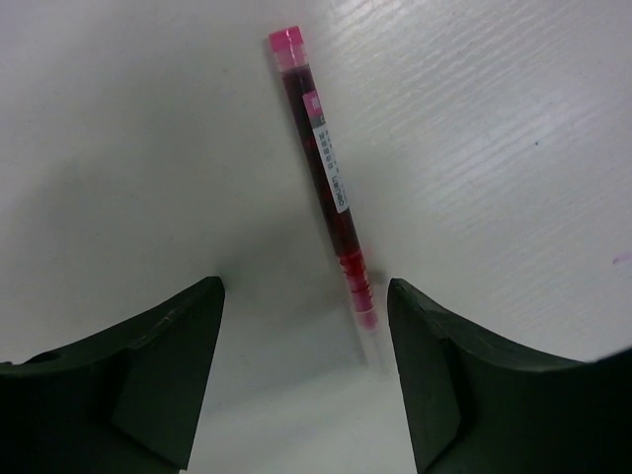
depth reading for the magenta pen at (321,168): 126 mm
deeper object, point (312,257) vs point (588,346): point (588,346)
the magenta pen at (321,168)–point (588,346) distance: 156 mm
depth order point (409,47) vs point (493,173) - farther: point (493,173)
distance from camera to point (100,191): 129 mm
